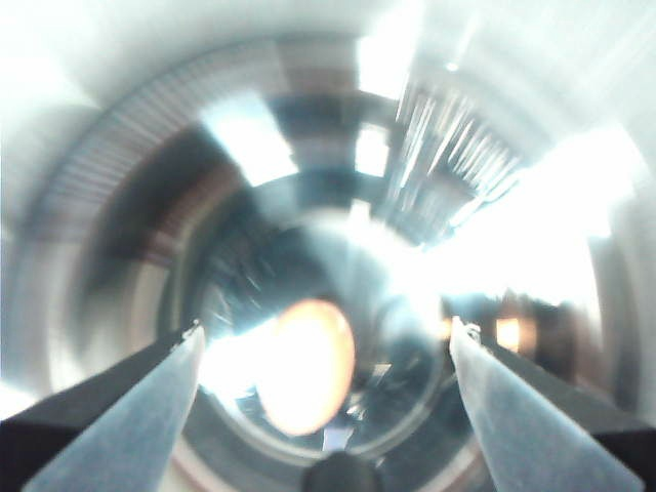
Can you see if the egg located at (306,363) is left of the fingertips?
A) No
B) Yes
B)
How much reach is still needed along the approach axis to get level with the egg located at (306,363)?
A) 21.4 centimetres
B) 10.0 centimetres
B)
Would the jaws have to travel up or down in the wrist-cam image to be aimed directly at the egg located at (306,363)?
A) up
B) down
B)
